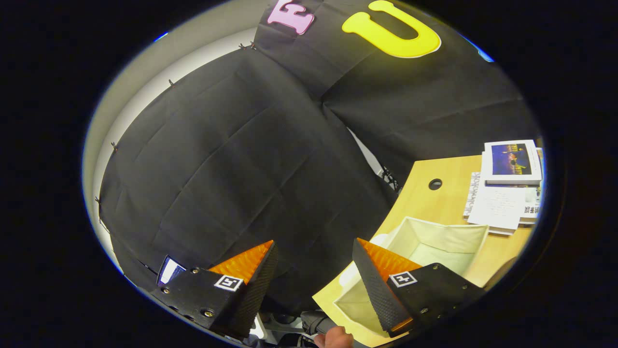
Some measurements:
Input: Straight-line distance, the spot at pixel (399, 179) to the spot at pixel (292, 74)? I need it in cm. Reply in plain English.
Output: The Euclidean distance from the spot at pixel (399, 179) to the spot at pixel (292, 74) measures 98.3 cm.
Input: Range to the spot at pixel (188, 187)? I need it in cm. Reply in plain English.
Output: The spot at pixel (188, 187) has a depth from the camera of 58.8 cm.
Input: What's the as-the-crow-flies distance from the spot at pixel (343, 297) to the spot at pixel (188, 187)? I need it in cm. Reply in plain English.
Output: Going straight from the spot at pixel (343, 297) to the spot at pixel (188, 187) covers 79.0 cm.
Input: How far away does the spot at pixel (378, 219) sit from the point where this was shot? I need it in cm. Reply in plain English.
Output: From where the picture was taken, the spot at pixel (378, 219) is about 96.1 cm away.
Input: What's the as-the-crow-flies distance from the spot at pixel (365, 246) to the spot at pixel (378, 219)? I need it in cm. Reply in plain English.
Output: Measured in 3D, the distance from the spot at pixel (365, 246) to the spot at pixel (378, 219) is 94.6 cm.
